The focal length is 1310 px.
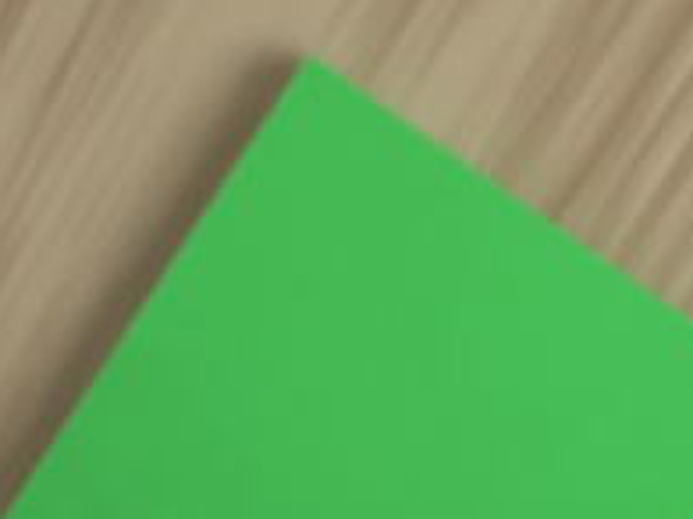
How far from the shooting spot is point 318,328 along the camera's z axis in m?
0.192

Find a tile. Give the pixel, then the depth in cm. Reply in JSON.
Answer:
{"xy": [389, 453], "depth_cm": 19.6}

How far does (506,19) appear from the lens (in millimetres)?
186

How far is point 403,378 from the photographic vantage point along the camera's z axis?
19.3 cm

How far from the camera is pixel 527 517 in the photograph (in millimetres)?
198

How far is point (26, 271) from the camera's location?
0.197 meters
